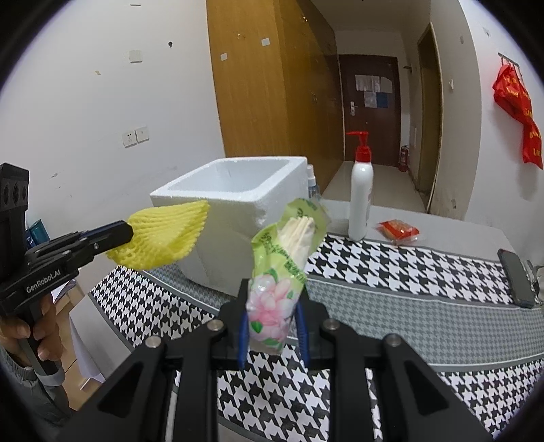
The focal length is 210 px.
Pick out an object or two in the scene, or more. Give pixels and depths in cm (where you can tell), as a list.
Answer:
- red snack packet [400,231]: 34.5 cm
- small spray bottle [313,187]
- dark phone [517,279]

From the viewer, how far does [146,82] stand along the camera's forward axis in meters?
0.825

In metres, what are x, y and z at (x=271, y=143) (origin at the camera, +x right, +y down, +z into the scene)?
(-0.009, -0.631, 1.413)

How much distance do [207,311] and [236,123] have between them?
58.98 inches

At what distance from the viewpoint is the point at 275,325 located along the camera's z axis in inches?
3.62

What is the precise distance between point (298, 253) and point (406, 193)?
2.754 metres

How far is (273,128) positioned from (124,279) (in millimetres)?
1324

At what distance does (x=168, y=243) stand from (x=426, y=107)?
286.5cm

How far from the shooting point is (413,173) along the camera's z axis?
8.041 ft

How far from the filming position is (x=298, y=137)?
1471 mm

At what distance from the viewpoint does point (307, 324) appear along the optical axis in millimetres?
82

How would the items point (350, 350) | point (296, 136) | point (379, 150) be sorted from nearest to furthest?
point (350, 350) < point (296, 136) < point (379, 150)

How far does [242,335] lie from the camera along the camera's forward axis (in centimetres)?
7.6

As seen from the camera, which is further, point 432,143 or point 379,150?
point 379,150

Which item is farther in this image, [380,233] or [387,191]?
[387,191]

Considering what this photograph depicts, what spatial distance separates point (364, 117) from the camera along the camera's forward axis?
2.971 meters

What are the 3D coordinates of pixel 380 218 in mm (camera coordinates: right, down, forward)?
(245, -29, 427)

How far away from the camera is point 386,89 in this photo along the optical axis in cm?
250.1
